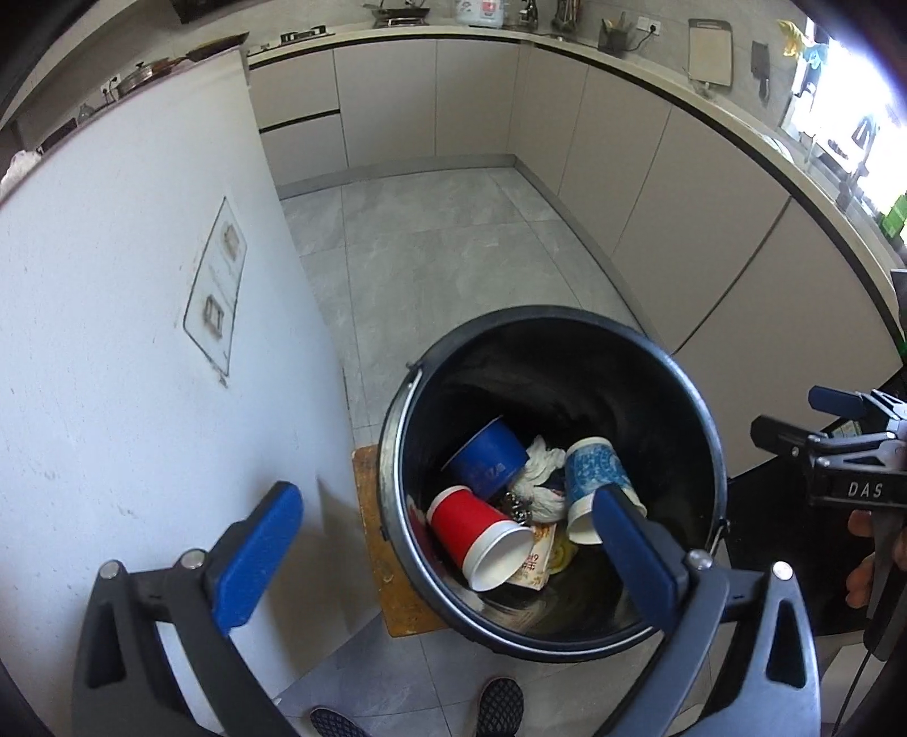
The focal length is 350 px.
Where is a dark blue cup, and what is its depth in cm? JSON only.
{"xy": [485, 457], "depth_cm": 32.7}
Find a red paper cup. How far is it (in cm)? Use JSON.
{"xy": [479, 530], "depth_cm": 26.5}
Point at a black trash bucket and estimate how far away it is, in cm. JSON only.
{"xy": [703, 414], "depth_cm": 22.0}
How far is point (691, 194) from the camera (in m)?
0.654
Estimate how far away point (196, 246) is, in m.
0.215
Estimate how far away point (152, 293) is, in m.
0.153
